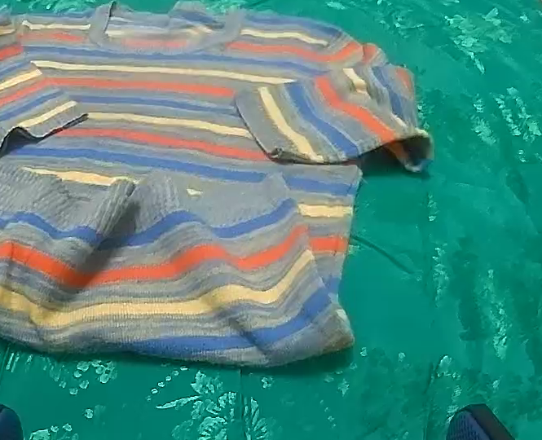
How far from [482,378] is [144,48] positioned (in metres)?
0.395

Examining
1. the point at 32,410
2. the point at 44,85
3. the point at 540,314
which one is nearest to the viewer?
the point at 32,410

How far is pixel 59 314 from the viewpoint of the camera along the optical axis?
236mm

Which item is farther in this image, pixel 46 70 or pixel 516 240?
pixel 46 70

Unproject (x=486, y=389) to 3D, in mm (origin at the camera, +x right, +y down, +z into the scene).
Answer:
(124, 93, 257)

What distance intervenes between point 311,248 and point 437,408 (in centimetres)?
11.2

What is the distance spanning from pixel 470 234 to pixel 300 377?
0.536 feet

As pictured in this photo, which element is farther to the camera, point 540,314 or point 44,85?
point 44,85

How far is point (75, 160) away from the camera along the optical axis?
1.078ft

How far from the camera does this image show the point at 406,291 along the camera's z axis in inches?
11.49

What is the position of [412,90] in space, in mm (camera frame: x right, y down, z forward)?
(127, -117, 429)

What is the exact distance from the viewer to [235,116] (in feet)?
1.254

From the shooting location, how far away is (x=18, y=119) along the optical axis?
1.152 feet

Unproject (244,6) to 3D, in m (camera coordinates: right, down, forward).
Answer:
(-0.026, -0.245, 0.539)

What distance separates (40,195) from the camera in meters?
0.277

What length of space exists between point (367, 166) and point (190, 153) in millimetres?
127

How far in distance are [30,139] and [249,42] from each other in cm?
22.7

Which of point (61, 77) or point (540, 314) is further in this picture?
point (61, 77)

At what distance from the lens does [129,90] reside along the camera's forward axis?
39.5cm

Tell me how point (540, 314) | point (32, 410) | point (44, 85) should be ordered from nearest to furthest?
point (32, 410) → point (540, 314) → point (44, 85)

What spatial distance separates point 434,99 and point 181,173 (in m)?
0.250

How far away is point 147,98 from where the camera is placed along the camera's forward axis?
38.9cm

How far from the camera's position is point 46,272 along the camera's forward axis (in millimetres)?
237
